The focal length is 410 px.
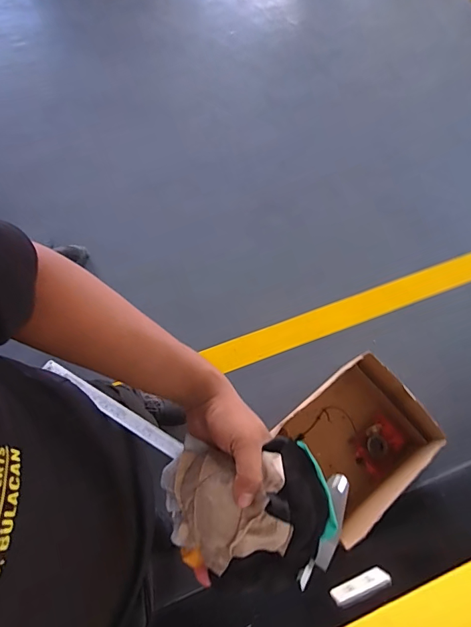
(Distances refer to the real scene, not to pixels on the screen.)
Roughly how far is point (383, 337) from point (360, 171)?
75.4cm

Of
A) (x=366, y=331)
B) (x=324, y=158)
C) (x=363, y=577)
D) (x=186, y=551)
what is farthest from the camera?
(x=324, y=158)

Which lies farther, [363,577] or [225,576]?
[363,577]

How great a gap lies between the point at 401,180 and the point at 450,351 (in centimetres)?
77.4

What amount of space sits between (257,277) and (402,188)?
29.45 inches

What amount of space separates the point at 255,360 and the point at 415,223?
0.928 meters

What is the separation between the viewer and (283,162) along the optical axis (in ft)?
6.173

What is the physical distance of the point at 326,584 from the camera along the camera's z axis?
911mm

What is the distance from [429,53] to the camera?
2.005 metres

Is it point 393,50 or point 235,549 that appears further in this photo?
point 393,50

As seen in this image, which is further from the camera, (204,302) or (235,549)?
(204,302)

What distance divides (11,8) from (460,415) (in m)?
2.697

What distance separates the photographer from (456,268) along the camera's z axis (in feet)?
5.470

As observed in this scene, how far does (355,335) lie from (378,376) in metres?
0.377

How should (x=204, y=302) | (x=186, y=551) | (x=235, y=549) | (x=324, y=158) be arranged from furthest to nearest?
(x=204, y=302) → (x=324, y=158) → (x=186, y=551) → (x=235, y=549)

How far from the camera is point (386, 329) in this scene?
5.256 feet

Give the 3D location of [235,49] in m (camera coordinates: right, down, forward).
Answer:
(-0.002, -1.245, 1.929)

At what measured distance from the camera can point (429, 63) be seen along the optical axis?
2009 mm

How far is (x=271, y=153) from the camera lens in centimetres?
188.6

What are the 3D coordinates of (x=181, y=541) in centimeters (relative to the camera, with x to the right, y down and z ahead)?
(-5.4, 22.9, 41.1)

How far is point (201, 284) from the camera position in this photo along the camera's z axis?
2028 mm

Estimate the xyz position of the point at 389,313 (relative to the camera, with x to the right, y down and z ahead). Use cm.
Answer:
(60.5, -0.1, 161.2)

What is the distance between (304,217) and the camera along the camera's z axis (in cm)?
189.9
